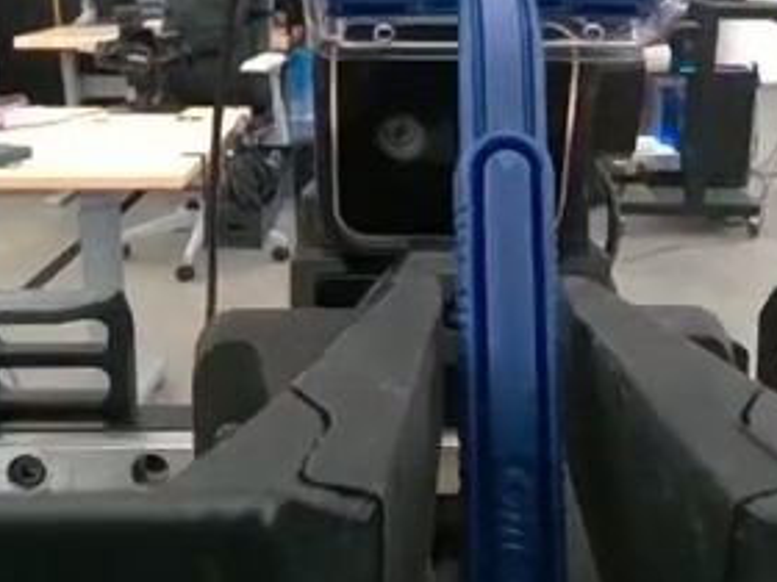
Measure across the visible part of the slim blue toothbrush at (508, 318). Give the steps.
Physical size ≈ 1.1 cm
Edge pixels: (460, 319), (559, 317)
Size in pixels = sqrt((559 - 460)^2 + (319 - 317)^2) = 99 px
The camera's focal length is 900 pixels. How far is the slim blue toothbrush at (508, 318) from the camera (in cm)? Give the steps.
Depth = focal length * physical size / size in pixels = 900 * 1.1 / 99 = 10.0 cm
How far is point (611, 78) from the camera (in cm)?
15.9
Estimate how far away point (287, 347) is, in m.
0.135
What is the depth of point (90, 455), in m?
0.147
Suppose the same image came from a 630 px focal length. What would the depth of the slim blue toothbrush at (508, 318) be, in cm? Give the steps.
Depth = focal length * physical size / size in pixels = 630 * 1.1 / 99 = 7.0 cm
